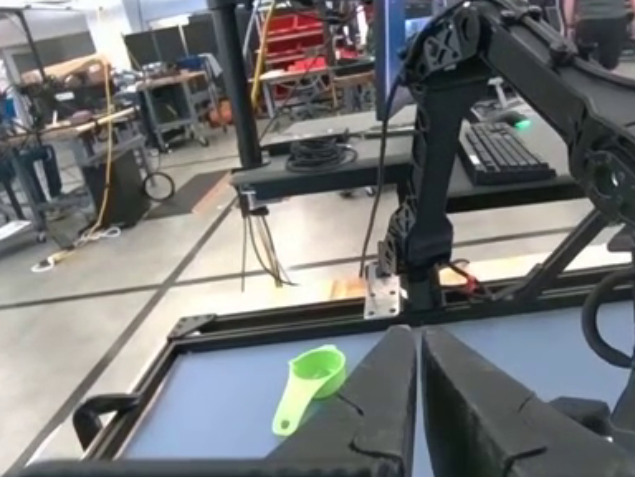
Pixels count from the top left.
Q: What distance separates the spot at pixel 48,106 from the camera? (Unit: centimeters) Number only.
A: 478.3
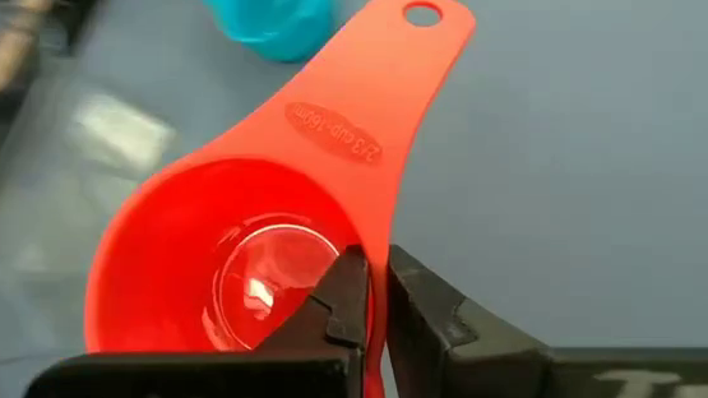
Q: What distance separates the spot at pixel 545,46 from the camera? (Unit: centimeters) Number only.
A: 21.1
